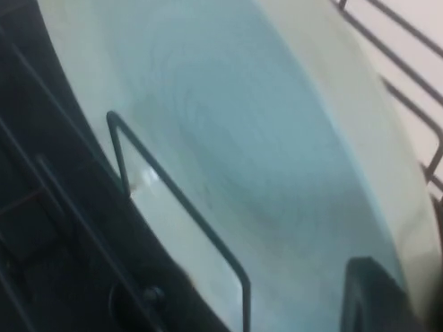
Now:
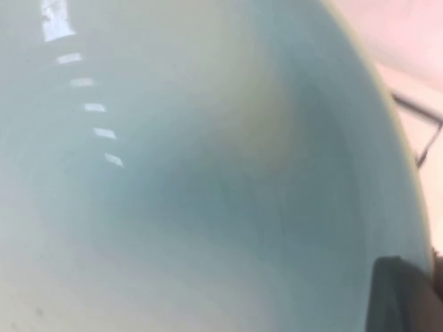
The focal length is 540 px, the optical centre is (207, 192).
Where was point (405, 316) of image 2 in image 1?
on the gripper
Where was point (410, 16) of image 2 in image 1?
out of view
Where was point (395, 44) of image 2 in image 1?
out of view
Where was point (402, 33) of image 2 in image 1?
out of view
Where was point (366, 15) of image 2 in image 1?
out of view
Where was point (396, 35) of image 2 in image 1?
out of view
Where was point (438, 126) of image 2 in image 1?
out of view
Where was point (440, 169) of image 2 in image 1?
out of view
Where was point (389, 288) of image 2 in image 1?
on the gripper
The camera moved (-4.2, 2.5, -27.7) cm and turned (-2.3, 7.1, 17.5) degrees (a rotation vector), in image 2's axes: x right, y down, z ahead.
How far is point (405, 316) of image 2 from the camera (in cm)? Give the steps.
In image 1: it moves with the camera, so can't triangulate
Estimated depth ≈ 8.4 cm
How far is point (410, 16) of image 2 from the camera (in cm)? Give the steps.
In image 1: out of view, so can't triangulate
Estimated depth ≈ 57.0 cm
